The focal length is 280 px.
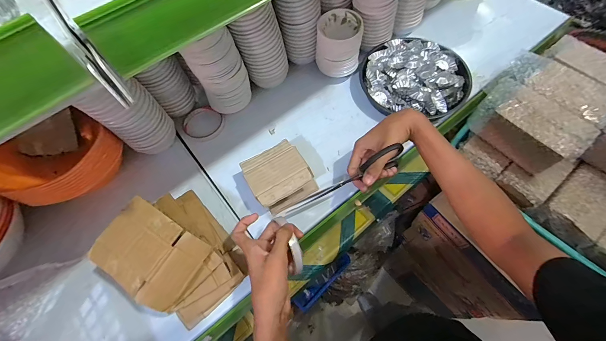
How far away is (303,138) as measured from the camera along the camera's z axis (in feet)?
1.836

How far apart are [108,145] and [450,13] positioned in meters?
0.815

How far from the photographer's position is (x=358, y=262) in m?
1.038

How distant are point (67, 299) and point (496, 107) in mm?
789

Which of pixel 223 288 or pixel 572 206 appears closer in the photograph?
pixel 223 288

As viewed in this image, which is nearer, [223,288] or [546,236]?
[223,288]

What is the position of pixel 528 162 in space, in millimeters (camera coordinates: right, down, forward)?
(418, -14, 508)

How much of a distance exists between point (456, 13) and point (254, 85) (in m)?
0.544

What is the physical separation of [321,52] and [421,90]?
21.0 centimetres

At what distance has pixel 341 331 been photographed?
2.438m

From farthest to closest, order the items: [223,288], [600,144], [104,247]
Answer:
1. [600,144]
2. [223,288]
3. [104,247]

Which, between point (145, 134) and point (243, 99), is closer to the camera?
point (145, 134)

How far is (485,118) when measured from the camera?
522mm

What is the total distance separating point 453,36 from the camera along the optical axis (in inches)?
27.95

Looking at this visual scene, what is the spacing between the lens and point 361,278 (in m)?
1.111

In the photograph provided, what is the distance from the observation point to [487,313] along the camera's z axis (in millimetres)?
763

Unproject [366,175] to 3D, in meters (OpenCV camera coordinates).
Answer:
(0.090, 0.007, 0.400)

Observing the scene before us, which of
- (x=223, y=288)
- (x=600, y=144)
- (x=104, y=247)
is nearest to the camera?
(x=104, y=247)

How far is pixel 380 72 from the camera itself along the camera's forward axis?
0.568 meters

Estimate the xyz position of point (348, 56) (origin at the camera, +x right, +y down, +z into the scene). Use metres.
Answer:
(0.092, -0.231, 0.568)

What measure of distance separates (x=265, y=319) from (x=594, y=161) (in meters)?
0.629

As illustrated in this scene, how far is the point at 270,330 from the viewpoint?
31.7 centimetres

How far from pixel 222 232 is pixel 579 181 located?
644mm
